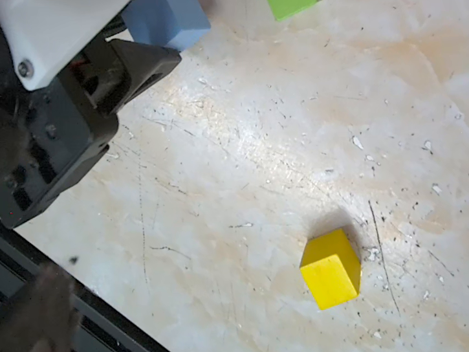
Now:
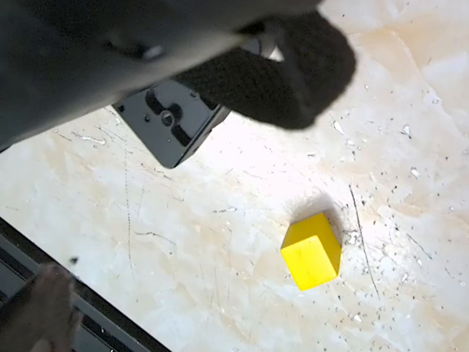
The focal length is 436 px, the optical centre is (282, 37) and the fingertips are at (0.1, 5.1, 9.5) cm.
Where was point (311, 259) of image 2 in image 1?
[331, 276]
